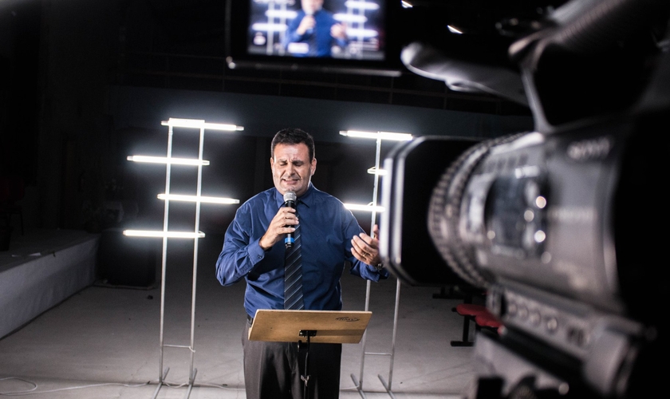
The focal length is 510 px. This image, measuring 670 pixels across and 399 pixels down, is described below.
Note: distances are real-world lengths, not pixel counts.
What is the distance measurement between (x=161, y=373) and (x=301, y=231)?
1.88 meters

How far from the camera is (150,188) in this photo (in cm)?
1084

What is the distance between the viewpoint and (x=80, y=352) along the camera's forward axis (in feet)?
12.6

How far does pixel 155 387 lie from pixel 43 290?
2008 mm

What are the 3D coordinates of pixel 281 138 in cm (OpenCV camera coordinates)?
(-22, -25, 208)

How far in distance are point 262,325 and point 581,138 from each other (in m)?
1.55

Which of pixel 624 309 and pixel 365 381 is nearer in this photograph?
pixel 624 309

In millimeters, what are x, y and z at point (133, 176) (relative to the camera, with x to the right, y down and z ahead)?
(-4219, -476, 10695)

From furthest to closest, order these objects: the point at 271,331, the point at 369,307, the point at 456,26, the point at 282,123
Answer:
1. the point at 282,123
2. the point at 369,307
3. the point at 271,331
4. the point at 456,26

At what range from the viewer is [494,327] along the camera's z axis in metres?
3.80

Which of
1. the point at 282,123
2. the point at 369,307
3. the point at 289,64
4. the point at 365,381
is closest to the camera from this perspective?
the point at 289,64

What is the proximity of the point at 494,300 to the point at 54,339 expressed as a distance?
14.3 ft

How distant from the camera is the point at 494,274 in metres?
0.57

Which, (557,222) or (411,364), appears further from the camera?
(411,364)

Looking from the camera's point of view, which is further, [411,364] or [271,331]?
[411,364]

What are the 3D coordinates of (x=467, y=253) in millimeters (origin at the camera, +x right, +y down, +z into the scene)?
(162, 66, 628)

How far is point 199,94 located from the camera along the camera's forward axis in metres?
9.31

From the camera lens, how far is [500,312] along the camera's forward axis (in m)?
0.58

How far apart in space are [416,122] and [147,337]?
6.73 metres

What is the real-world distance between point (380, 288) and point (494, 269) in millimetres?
6536

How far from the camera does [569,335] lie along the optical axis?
46 centimetres

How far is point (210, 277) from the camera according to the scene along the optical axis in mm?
6906

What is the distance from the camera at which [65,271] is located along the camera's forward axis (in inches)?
202
